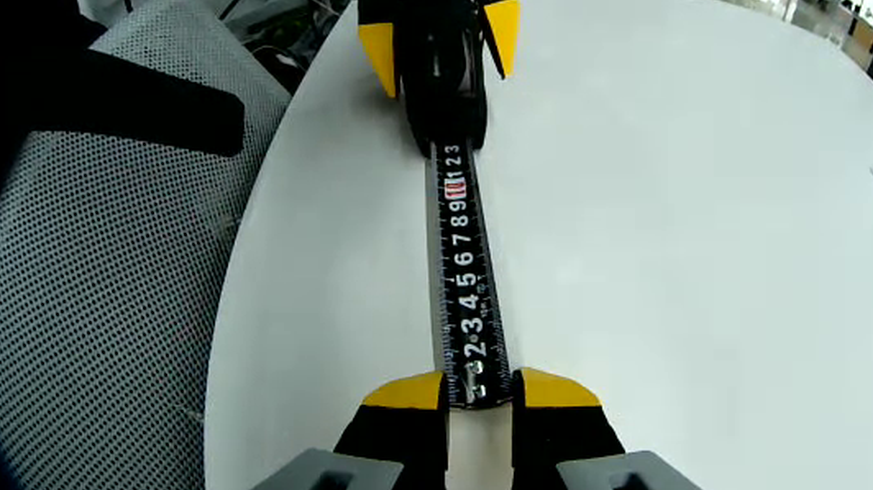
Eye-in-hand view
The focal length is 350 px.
[request] What's the actual width across the tape measure?
[reply] 2.2 cm.
[request] Estimate the camera's range to the tape measure.
[reply] 12.9 cm.
